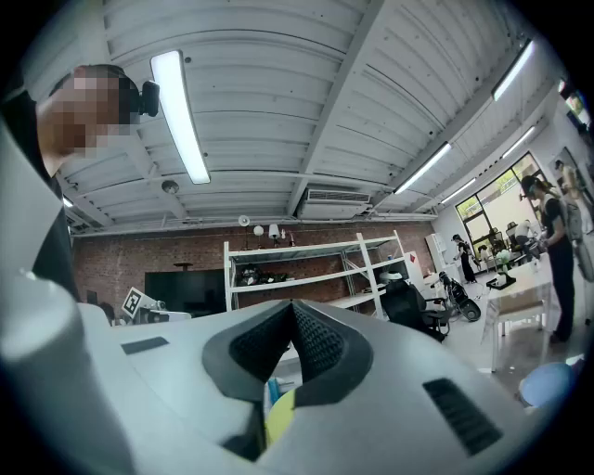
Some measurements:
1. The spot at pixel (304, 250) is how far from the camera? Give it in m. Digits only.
1.897
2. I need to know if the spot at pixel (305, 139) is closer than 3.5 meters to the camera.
yes
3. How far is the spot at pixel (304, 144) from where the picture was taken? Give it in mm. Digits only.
1575
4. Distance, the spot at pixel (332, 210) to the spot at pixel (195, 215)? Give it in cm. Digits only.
273.2
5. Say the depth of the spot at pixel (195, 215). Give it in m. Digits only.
2.515
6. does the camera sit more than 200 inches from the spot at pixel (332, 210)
no
